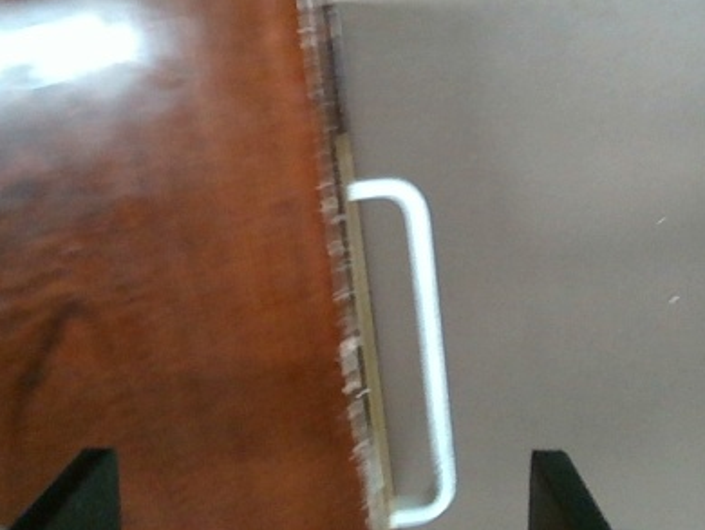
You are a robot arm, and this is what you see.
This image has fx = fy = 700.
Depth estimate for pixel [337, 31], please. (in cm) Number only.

43.2

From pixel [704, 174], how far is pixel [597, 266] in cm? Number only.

9.1

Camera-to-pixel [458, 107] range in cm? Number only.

44.2

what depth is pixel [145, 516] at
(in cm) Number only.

28.2

